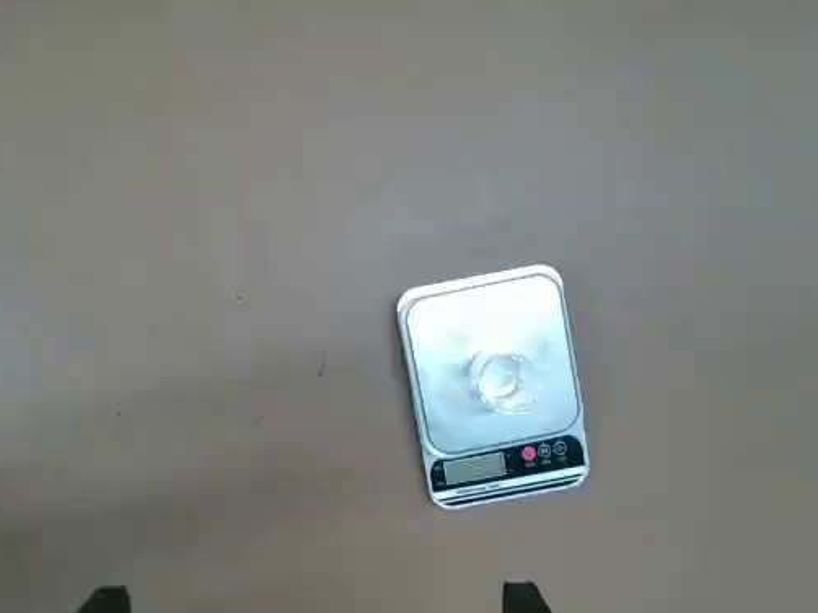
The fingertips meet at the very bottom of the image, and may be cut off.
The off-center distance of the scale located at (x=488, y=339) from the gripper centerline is 12.0 centimetres to the right.
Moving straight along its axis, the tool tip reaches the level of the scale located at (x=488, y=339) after 40.0 centimetres.
